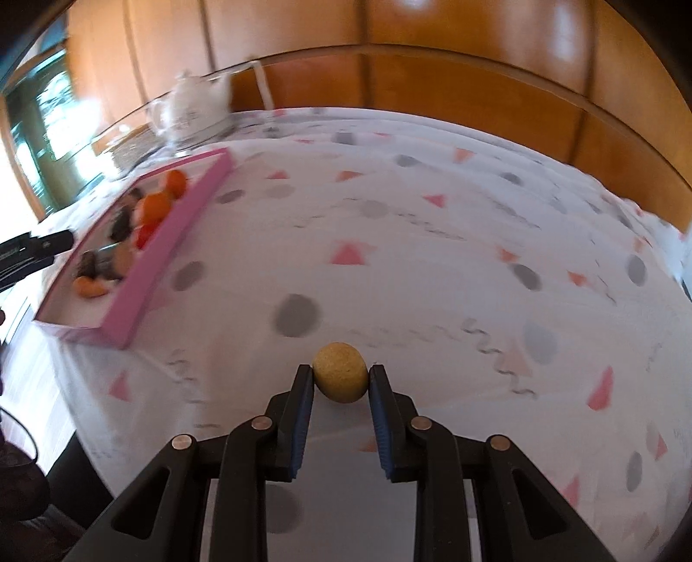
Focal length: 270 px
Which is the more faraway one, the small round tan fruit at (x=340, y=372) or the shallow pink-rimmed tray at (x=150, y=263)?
The shallow pink-rimmed tray.
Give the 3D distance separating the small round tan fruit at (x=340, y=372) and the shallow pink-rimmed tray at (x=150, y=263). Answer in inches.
Around 7.2 inches.
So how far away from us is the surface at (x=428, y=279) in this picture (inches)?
Around 7.1 inches.
